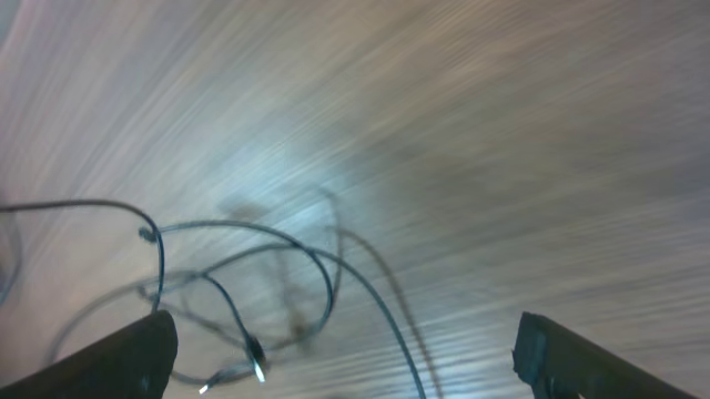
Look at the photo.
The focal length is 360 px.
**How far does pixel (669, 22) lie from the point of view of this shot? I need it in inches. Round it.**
6 inches or so.

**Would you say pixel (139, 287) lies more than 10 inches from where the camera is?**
Yep

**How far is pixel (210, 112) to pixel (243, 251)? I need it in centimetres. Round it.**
I get 12 centimetres.

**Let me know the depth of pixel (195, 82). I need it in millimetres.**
That's 305 millimetres.

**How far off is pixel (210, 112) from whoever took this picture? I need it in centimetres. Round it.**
Around 30 centimetres.

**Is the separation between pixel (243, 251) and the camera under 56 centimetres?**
Yep

